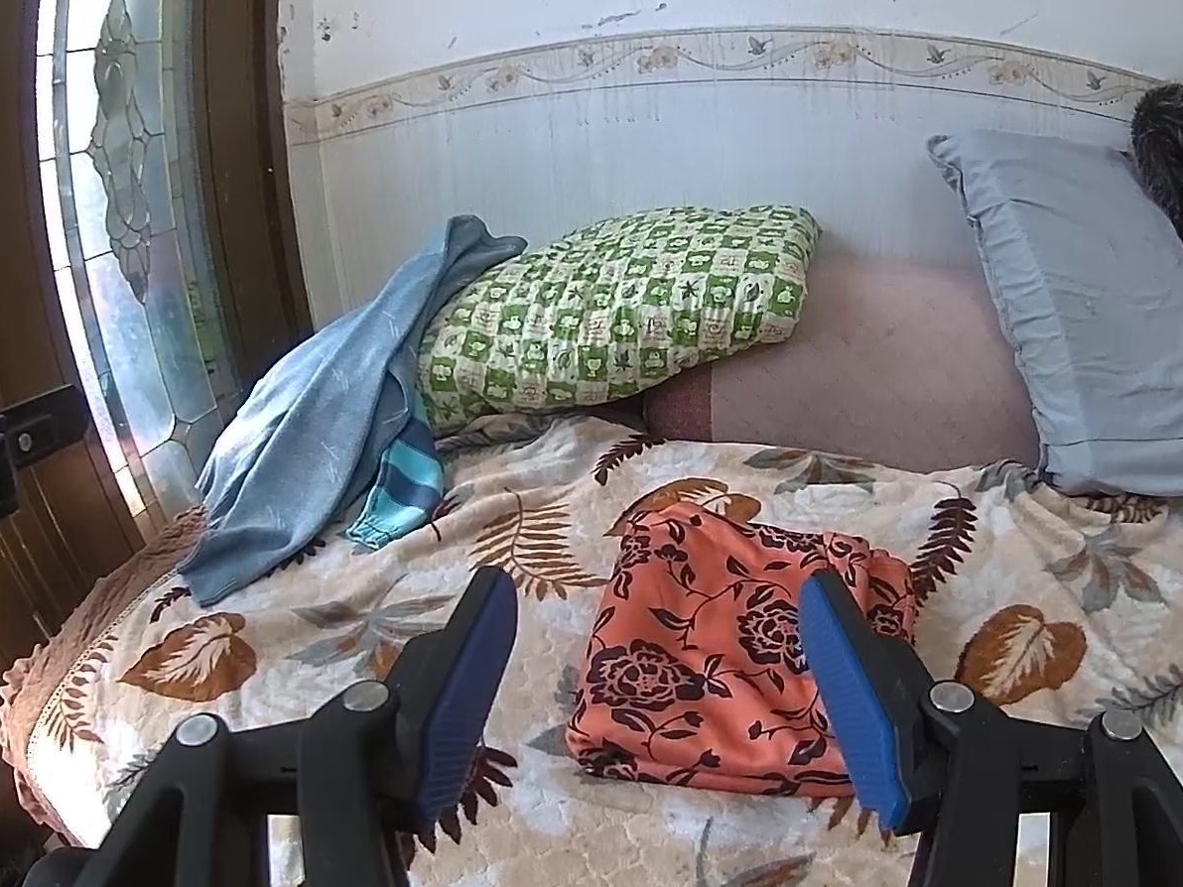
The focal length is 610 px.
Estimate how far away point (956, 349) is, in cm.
72.1
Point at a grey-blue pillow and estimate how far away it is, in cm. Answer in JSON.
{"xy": [1128, 362], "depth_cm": 56.1}
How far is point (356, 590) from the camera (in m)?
0.525
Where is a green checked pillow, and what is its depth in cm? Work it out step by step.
Location: (604, 313)
Endpoints: (419, 359), (810, 258)
Size in the image = sqrt((810 - 419)**2 + (359 - 258)**2) = 404 px
Actual size ~ 51.4 cm
Depth = focal length * actual size / size in the image = 610 * 51.4 / 404 = 77.6 cm
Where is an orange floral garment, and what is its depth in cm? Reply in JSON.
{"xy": [699, 689], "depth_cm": 37.9}
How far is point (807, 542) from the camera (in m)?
0.528
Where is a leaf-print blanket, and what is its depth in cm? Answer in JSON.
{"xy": [561, 886], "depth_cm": 28.4}
